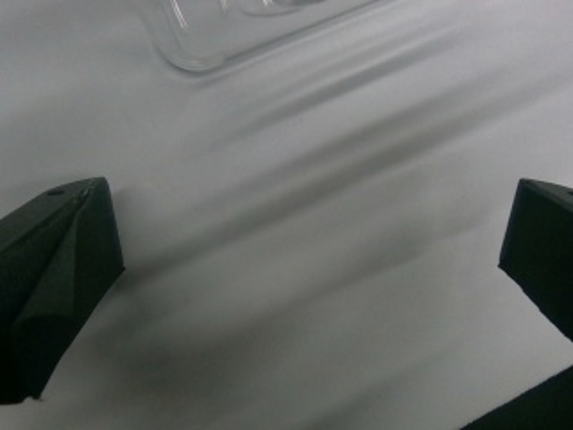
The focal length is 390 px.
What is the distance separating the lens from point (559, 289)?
79mm

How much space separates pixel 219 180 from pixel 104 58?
51 millimetres

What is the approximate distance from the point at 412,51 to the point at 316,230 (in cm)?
6.9

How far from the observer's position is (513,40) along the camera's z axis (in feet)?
0.444

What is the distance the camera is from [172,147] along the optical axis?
0.121 metres

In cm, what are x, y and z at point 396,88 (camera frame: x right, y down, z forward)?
(3.7, -4.3, 13.0)

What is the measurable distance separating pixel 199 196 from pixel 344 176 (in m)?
0.047

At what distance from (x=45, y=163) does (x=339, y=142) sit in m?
0.090

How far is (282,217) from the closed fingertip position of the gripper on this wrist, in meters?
0.020

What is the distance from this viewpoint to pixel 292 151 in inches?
4.96

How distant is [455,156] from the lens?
5.23 inches

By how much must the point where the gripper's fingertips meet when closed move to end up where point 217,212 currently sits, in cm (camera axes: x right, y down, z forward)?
(-2.8, 0.4, 1.5)

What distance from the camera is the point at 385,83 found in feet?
0.425

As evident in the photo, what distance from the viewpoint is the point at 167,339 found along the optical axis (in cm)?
11.7

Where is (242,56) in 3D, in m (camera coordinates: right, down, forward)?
(-0.014, -0.051, 0.125)

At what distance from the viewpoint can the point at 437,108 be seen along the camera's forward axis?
13.2 centimetres

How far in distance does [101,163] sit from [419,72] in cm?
10.7

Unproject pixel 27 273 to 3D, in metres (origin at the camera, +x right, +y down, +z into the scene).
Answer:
(-0.042, 0.009, 0.063)

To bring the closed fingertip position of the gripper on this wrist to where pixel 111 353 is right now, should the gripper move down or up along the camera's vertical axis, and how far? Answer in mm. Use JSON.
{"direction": "down", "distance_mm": 42}

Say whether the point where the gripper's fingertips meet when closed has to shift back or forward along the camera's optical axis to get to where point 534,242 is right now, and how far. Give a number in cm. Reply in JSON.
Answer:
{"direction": "back", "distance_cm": 2.3}

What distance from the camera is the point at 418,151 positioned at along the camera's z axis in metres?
0.131

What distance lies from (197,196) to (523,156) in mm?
114
